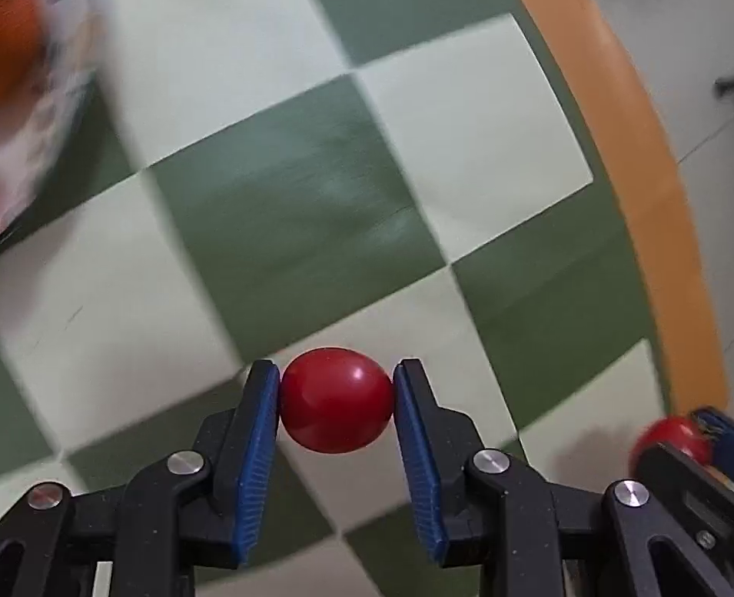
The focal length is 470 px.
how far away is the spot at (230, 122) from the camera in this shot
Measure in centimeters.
15.2
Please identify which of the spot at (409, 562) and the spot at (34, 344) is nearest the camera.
spot at (34, 344)
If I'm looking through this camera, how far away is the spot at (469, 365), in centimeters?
18.0
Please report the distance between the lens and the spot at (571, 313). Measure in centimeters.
18.7
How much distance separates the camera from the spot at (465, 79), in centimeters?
16.7
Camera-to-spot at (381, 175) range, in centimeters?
16.5
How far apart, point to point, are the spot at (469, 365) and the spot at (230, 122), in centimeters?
12.7
